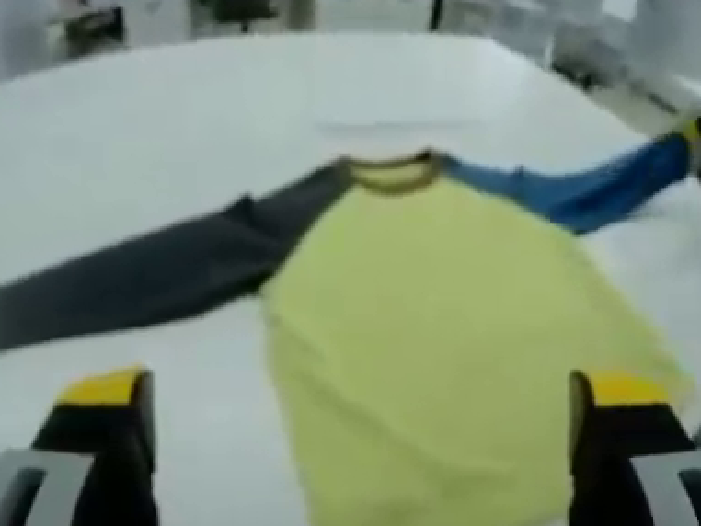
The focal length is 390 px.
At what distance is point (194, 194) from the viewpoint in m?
0.427

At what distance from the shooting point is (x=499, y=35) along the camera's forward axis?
2023 mm

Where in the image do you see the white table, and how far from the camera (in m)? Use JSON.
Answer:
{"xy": [124, 131], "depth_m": 0.521}

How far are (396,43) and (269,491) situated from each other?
3.459ft

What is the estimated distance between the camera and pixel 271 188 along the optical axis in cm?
44.6

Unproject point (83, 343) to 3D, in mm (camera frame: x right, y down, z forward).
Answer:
(-230, 78, 279)

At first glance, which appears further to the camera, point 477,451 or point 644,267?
point 644,267

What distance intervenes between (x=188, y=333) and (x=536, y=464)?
29.2 centimetres

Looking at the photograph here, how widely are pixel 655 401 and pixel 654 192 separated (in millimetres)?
547

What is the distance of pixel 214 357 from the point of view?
11.53 inches

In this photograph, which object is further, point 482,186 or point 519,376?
point 482,186

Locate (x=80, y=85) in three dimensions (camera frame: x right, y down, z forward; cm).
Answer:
(-61.4, -37.1, 65.5)

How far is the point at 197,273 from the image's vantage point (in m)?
0.344

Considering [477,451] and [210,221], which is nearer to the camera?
[477,451]

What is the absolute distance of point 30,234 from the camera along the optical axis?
35.1cm

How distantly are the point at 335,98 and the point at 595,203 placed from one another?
0.461 meters

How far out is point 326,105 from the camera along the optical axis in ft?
2.020

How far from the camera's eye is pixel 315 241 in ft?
1.261
